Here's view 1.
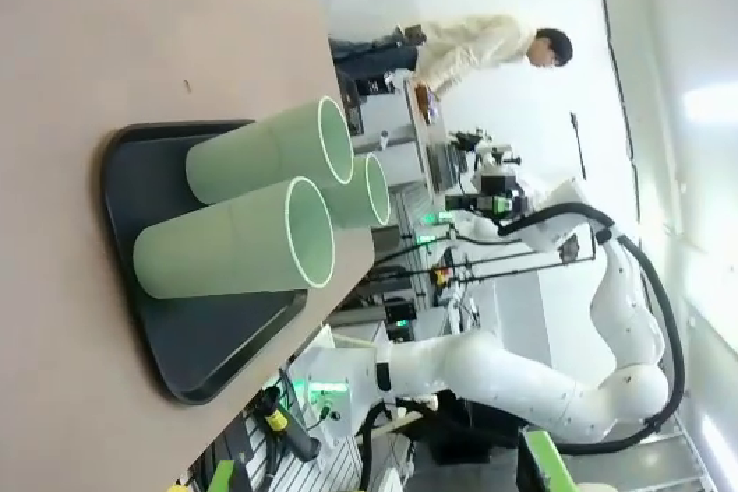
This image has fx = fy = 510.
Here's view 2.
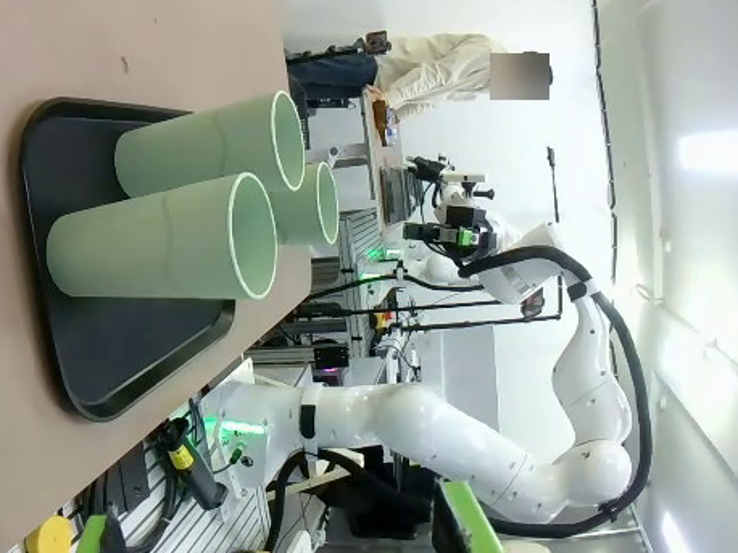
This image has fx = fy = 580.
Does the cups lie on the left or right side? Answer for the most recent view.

Left.

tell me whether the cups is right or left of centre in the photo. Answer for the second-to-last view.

Left.

